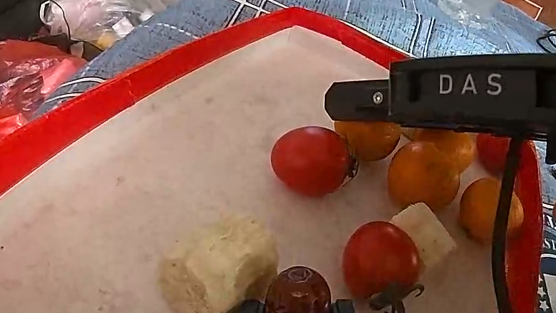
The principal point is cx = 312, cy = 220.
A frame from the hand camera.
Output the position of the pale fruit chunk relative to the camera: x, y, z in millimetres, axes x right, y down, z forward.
-24, 17, 111

